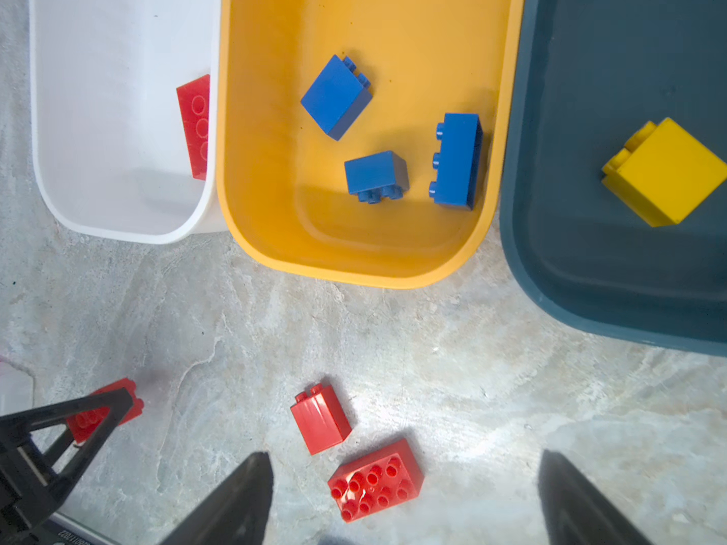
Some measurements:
Compared to the small blue plastic brick at <337, 97>, does the yellow brick at <663, 173> lie to the left or the right in this wrist-camera image?
(A) right
(B) left
A
Is the small blue plastic brick at <337, 97> under 50 mm wide?
(A) No
(B) Yes
B
